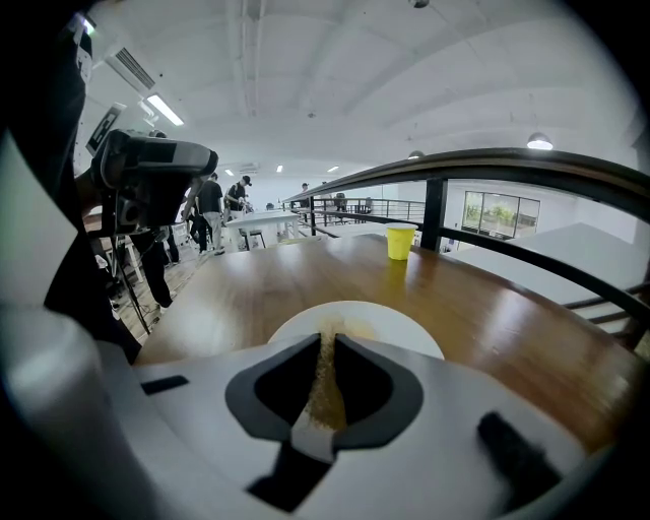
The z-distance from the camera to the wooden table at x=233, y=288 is 23.5 cm.
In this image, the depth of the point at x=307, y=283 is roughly 25.1 cm.
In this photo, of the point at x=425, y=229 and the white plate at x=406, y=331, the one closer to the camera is the white plate at x=406, y=331.
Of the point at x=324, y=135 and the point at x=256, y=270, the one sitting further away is the point at x=324, y=135.
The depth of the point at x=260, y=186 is 433.0 cm.
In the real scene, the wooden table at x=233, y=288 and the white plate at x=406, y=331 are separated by 26.0 cm, point to point.
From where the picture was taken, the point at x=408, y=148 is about 377.0 cm away.
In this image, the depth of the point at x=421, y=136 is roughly 340.4 cm.
